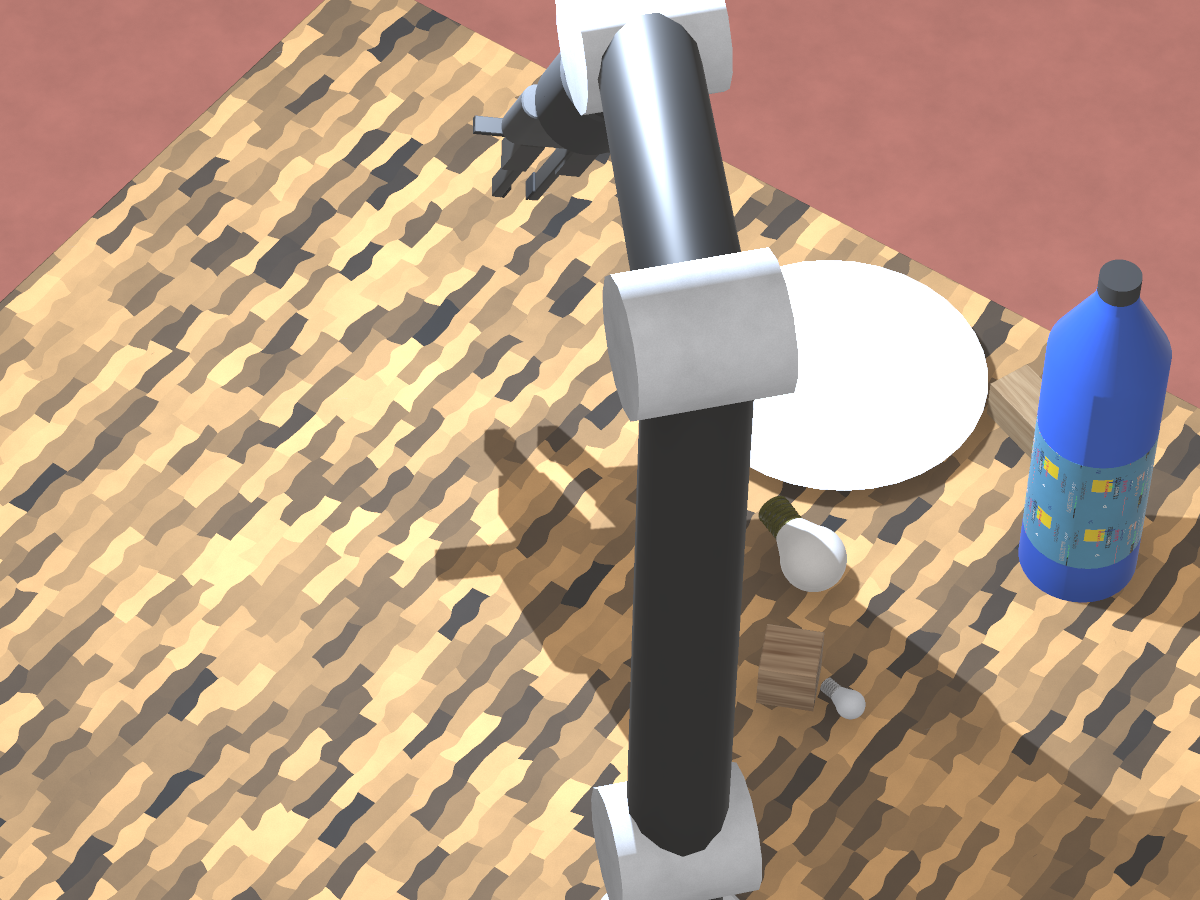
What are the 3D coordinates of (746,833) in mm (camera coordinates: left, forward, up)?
(-96, 3019, -253)

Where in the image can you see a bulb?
(844, 699)

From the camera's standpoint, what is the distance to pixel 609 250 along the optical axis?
141.60 inches

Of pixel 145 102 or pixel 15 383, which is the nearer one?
pixel 15 383

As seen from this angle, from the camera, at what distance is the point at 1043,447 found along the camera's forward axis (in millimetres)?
3283

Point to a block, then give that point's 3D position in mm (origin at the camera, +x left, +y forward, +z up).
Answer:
(790, 667), at (-136, 3284, -156)

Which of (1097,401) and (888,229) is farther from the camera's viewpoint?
(888,229)

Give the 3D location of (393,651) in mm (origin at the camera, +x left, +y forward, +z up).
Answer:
(150, 3340, -147)

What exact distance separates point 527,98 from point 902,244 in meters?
1.859

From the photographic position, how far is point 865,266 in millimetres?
3563

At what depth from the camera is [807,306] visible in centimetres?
355.1

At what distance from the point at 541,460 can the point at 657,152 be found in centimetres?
71.7

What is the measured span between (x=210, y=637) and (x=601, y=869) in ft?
1.356

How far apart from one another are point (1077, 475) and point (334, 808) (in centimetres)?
58.0

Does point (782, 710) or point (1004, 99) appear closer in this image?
point (782, 710)

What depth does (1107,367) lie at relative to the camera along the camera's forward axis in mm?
3193

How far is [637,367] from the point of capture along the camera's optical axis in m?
2.623

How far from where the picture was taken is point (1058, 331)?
322.3cm

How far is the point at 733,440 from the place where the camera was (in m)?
2.705
